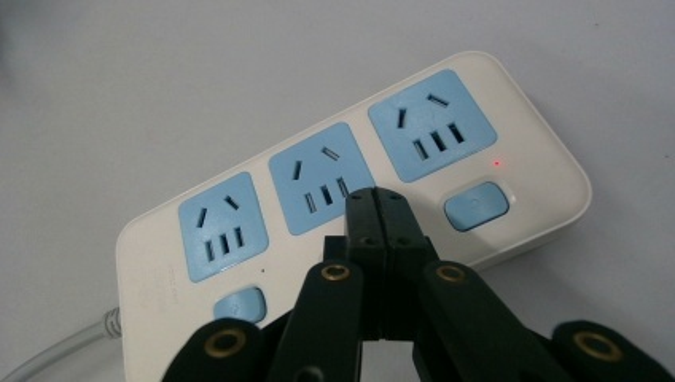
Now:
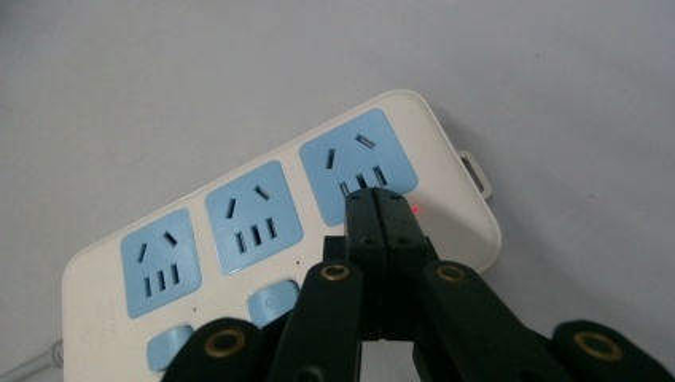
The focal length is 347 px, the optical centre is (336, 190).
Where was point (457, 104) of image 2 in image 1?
[517, 73]
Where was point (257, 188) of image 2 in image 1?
[324, 149]
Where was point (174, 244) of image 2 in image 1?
[236, 207]
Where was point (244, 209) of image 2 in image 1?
[311, 170]
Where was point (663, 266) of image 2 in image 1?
out of view
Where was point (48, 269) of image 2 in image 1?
[88, 246]
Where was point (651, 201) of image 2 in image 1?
out of view
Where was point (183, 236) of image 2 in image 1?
[246, 199]
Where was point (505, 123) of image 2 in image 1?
[569, 90]
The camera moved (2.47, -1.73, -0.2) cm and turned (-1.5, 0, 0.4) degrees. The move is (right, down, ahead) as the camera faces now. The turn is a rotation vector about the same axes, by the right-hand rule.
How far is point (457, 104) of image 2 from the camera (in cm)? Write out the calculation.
In image 1: (517, 73)
Lens distortion: small
Corrected for the turn = (517, 73) rotated by (1.5, 0, -0.4) degrees = (518, 62)
Disparity in x = 518 - 457 = 61 px
Pixels from centre = 518 - 336 = 182 px
Depth = (focal length × move right - pixels from centre × move ahead) / disparity = (347 × 2.47 - 182 × (-0.2)) / 61 = (857.09 - (-36.4)) / 61 = 893.49 / 61 = 14.6 cm
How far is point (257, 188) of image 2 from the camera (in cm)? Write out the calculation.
In image 1: (324, 149)
Lens distortion: small
Corrected for the turn = (324, 149) rotated by (1.5, 0, -0.4) degrees = (324, 140)
Disparity in x = 324 - 257 = 67 px
Pixels from centre = 324 - 336 = -12 px
Depth = (focal length × move right - pixels from centre × move ahead) / disparity = (347 × 2.47 - (-12) × (-0.2)) / 67 = (857.09 - 2.4) / 67 = 854.69 / 67 = 12.8 cm
